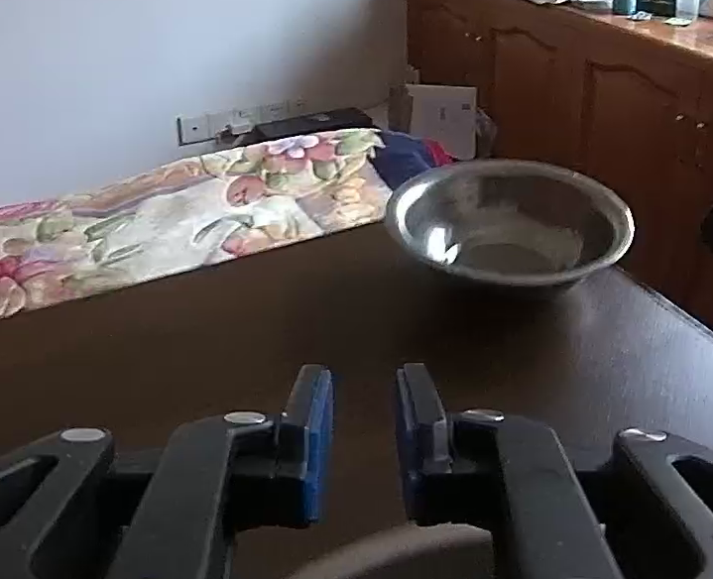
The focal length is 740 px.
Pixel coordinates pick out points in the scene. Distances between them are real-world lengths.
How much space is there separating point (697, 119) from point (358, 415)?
47.01 inches

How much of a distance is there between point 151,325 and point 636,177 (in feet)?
4.277

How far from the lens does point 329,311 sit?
1.222 ft

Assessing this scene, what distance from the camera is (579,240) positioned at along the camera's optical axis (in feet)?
1.327

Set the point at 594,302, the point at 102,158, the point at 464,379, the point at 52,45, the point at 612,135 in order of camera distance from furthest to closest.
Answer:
the point at 102,158 > the point at 52,45 > the point at 612,135 > the point at 594,302 > the point at 464,379

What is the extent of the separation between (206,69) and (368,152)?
80.9 cm

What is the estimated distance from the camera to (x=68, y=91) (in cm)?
180.3

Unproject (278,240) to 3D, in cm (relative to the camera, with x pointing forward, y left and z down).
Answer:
(113.9, 12.1, -7.5)

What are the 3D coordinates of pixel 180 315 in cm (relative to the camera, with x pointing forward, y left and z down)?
(37.0, 8.9, 1.4)

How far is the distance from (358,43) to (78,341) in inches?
73.99

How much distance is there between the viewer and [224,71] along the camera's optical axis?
6.417ft

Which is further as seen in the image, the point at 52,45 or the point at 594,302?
the point at 52,45

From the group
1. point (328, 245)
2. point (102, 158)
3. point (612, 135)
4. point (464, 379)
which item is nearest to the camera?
point (464, 379)

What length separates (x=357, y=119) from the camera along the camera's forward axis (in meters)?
2.092

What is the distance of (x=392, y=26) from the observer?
2090 mm

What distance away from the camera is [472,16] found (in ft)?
5.924

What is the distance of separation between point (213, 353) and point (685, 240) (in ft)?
4.120

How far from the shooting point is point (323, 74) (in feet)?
6.833

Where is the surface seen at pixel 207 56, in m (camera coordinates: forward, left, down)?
(1.915, 0.407, -0.628)

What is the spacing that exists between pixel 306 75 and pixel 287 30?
150 mm

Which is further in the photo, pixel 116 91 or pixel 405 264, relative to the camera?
pixel 116 91

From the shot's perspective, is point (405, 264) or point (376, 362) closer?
point (376, 362)

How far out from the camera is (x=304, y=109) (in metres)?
2.111
